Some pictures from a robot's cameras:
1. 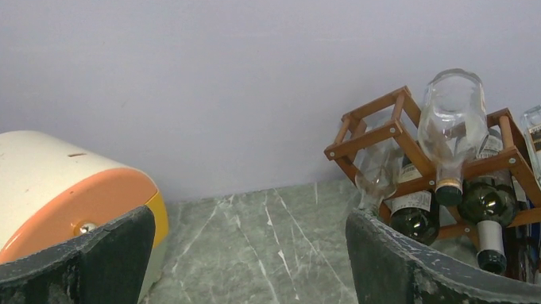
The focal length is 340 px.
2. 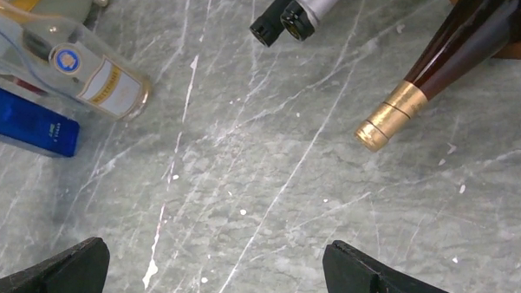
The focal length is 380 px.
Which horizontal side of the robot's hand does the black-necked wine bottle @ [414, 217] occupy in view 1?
right
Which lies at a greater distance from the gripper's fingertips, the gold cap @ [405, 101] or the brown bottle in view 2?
brown bottle
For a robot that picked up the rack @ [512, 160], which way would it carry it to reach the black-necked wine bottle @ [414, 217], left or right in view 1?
left
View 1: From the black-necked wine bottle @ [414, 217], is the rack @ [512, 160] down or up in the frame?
up
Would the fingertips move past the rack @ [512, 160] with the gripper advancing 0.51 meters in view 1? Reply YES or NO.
YES
